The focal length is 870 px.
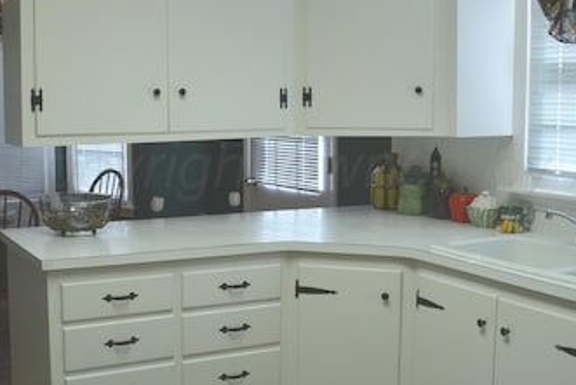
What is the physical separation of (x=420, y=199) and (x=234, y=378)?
1.18 meters

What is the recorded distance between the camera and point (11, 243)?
3.19 meters

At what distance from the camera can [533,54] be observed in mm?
3492

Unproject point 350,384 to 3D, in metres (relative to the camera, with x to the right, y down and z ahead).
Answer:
(0.23, 0.70, 3.23)

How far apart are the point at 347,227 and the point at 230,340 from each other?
0.68 m

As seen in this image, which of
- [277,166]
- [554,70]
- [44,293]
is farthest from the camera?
[277,166]

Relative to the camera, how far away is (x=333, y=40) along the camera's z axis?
3567 millimetres

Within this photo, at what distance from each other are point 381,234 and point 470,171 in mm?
646

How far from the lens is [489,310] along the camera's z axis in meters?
2.79

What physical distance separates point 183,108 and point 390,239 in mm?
953

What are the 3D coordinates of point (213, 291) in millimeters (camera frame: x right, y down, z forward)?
(-269, 355, 3120)

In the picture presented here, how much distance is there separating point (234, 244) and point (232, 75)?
75cm

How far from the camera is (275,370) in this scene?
327 centimetres

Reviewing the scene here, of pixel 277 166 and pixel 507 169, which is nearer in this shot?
pixel 507 169

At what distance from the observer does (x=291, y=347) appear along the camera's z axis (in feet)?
10.7

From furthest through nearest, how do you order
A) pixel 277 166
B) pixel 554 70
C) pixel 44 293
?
pixel 277 166 → pixel 554 70 → pixel 44 293

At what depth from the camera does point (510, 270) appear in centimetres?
271

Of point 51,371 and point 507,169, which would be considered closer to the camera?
point 51,371

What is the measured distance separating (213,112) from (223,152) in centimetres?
158

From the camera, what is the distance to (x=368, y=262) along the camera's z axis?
10.4 feet

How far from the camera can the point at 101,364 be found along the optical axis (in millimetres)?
2946

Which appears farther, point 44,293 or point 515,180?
point 515,180

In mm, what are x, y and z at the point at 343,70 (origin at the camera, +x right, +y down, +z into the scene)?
(227, -499, 3566)
